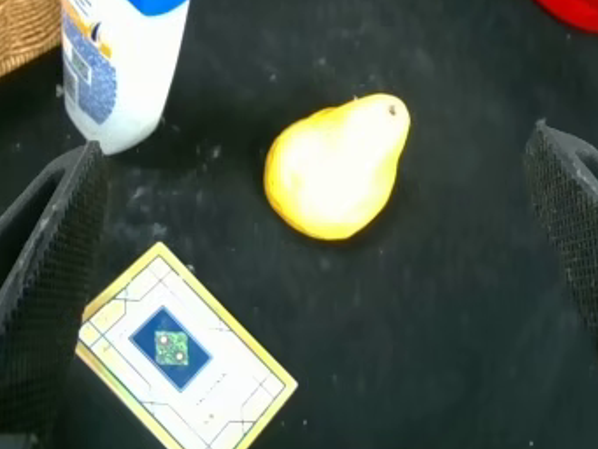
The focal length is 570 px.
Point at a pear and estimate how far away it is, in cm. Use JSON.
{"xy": [334, 156], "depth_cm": 28.0}
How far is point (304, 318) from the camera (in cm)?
30.1
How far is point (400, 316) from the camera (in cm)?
31.8
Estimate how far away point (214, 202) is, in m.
0.310
